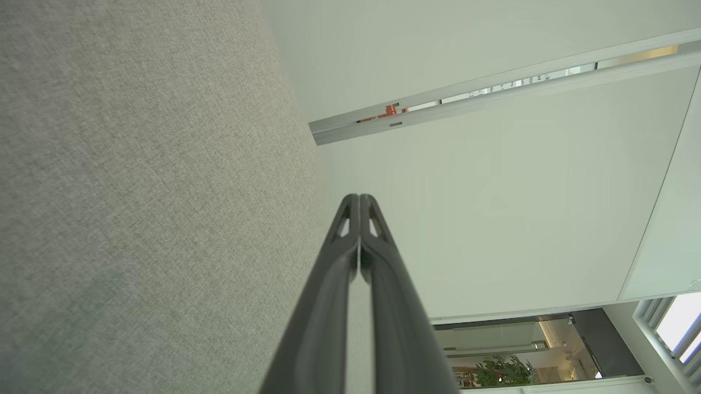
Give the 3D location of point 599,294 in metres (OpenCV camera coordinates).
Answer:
(0.979, 0.418, 1.003)

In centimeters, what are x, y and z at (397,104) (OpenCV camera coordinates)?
(12.3, -22.3, 70.7)

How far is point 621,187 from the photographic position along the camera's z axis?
755 millimetres

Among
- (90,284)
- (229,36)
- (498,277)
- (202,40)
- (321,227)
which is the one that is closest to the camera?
(90,284)

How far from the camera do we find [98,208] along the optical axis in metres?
0.12

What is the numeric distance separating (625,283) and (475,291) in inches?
21.39

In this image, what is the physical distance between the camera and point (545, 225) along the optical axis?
86.5 cm

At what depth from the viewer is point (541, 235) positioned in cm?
88.7

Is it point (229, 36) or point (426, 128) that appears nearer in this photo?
point (229, 36)

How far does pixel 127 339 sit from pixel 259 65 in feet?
0.90

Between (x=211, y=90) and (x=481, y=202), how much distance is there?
2.739 ft

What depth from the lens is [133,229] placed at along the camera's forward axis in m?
0.14

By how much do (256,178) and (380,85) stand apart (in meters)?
0.53

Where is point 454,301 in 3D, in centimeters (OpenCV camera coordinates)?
(45.1, 49.2, 114.9)

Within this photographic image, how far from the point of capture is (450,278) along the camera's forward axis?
1.07m

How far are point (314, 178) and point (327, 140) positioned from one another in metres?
0.43

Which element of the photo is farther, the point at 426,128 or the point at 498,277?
the point at 498,277

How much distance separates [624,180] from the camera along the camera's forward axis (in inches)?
29.25

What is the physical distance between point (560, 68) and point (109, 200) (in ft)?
2.71

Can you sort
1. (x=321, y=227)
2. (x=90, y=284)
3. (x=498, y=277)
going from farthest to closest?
(x=498, y=277), (x=321, y=227), (x=90, y=284)

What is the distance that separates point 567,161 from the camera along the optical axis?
0.73 metres

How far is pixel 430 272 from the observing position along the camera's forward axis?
1.06m
